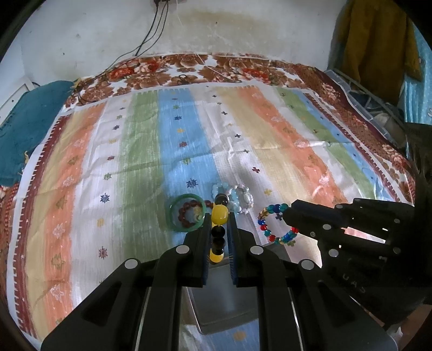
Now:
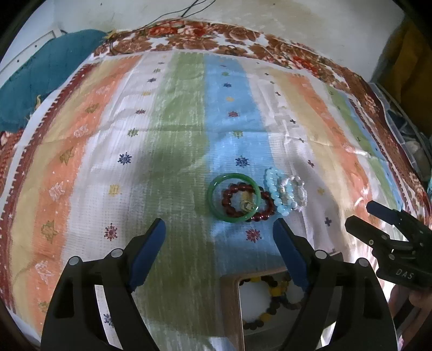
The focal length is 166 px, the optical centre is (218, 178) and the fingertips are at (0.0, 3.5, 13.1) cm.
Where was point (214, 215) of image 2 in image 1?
[174, 228]
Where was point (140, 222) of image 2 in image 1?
[121, 242]
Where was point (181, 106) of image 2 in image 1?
[140, 147]
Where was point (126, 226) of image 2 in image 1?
[112, 246]
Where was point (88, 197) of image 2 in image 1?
[83, 231]
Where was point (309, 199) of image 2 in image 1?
[255, 201]
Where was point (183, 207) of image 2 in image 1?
[151, 227]
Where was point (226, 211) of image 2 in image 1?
[182, 224]
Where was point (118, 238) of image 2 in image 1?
[108, 255]
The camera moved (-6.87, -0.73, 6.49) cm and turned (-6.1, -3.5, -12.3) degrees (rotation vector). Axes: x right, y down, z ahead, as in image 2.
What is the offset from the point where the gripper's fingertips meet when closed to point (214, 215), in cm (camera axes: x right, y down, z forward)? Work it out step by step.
Match in image 1: (174, 228)
Lens distortion: too large to triangulate
Estimated depth: about 21.7 cm
Right of the camera = (x - centre x) * depth / focal length = (214 - 218) * 21.7 / 166 = -0.5 cm
Down from the camera = (y - centre y) * depth / focal length = (215 - 178) * 21.7 / 166 = 4.8 cm
From the fingertips = (right, down, depth) - fingertips = (-0.5, 4.8, 21.7) - (0.0, 3.5, 13.1) = (-0.5, 1.3, 8.6) cm
If I closed now, would that point be between the fingertips? no
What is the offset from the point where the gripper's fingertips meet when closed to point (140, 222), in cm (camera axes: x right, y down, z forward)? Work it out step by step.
Match in image 1: (121, 242)
Lens distortion: too large to triangulate
Estimated depth: about 18.7 cm
Right of the camera: about -9.9 cm
Down from the camera: about 5.6 cm
From the fingertips = (right, down, depth) - fingertips = (-9.9, 5.6, 18.7) - (0.0, 3.5, 13.1) = (-9.9, 2.1, 5.6) cm
If I closed now, would that point be between the fingertips? no
